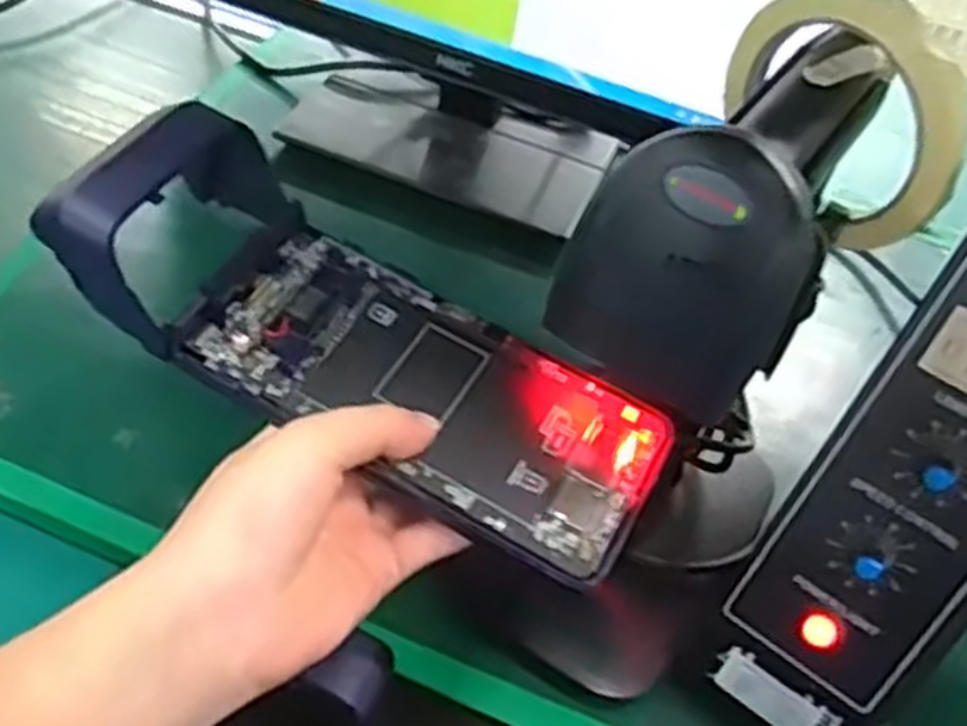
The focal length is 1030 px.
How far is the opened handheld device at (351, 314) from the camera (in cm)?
36.1
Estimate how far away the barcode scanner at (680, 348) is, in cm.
40.1
